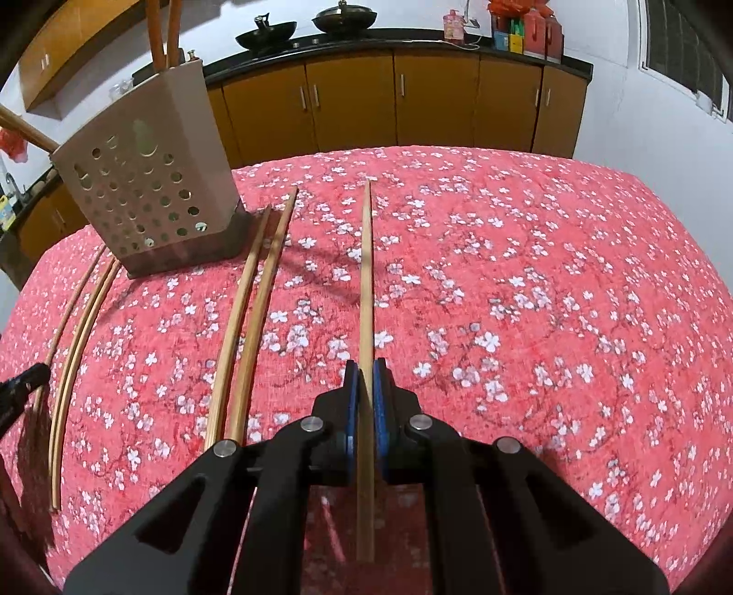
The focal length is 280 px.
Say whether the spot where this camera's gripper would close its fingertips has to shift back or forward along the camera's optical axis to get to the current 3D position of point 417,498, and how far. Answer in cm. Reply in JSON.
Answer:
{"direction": "back", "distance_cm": 3.8}

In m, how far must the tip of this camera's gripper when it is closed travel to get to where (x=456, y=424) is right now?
0.047

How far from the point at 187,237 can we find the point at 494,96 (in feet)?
4.758

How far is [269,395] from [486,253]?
0.155 meters

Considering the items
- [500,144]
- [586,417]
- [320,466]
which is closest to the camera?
[320,466]

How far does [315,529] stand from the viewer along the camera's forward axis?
84mm

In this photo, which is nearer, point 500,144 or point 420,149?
point 420,149

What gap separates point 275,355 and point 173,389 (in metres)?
0.066

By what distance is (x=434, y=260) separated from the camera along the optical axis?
0.173 m

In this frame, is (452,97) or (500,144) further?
(500,144)

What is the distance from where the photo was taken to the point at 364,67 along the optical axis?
89.2 centimetres

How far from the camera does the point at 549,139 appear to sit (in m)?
1.170

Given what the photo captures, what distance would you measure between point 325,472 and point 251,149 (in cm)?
138.5

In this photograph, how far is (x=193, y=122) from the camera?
121 mm

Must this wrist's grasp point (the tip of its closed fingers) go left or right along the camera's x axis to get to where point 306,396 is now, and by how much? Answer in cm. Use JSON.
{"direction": "left", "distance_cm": 2.9}

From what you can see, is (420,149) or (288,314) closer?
(288,314)

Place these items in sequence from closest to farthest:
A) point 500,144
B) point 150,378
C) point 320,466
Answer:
1. point 320,466
2. point 150,378
3. point 500,144

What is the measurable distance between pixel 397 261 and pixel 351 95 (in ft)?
3.868

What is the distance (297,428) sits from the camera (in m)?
0.073

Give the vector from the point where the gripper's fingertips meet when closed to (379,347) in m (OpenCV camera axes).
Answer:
(0.006, -0.012, 0.008)

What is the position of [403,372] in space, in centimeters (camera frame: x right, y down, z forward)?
(1.7, 3.5, 12.8)

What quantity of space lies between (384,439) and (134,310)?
0.208 meters

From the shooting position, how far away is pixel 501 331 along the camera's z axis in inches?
5.36

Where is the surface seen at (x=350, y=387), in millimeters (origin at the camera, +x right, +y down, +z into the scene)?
(-5, 31, 94)

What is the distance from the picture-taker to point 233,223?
7.30 inches

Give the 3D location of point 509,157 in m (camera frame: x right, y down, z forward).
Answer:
(0.174, -0.170, 0.280)

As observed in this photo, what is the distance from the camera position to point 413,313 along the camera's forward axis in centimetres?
14.8
